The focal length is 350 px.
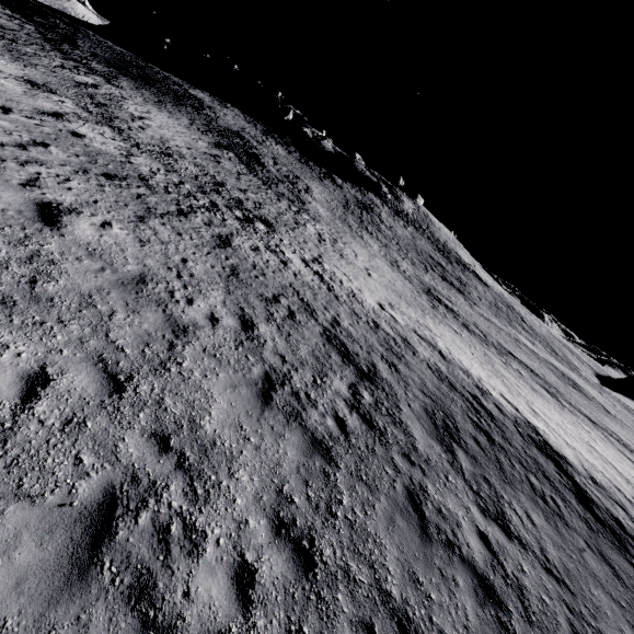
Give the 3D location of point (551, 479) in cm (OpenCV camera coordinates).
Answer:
(825, 570, 1190)

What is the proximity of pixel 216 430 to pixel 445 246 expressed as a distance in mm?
73683

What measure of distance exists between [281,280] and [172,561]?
10781 mm

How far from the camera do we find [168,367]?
6900mm

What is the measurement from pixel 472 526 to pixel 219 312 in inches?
318

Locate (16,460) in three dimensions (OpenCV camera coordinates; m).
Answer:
(-3.66, 1.76, 4.40)

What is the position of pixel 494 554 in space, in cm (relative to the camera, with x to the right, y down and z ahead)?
(388, 519, 741)

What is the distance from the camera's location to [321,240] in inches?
1095

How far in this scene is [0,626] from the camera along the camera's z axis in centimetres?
331

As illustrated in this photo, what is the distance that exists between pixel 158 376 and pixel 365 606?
5.10 m

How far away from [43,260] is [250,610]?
754cm

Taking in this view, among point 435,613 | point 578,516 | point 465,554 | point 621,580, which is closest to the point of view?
point 435,613

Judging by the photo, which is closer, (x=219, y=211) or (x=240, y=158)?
(x=219, y=211)

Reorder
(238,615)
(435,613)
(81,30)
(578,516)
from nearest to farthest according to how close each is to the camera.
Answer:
(238,615), (435,613), (578,516), (81,30)

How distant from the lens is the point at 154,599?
13.2 ft

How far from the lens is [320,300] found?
48.3ft

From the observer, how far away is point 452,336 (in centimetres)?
2443

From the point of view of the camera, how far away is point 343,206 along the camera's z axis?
49219mm

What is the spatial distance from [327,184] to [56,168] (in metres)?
47.4

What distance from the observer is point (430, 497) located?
25.7ft

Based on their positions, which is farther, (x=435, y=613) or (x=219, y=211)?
(x=219, y=211)

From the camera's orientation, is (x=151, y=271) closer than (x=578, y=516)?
Yes

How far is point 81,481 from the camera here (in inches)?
180
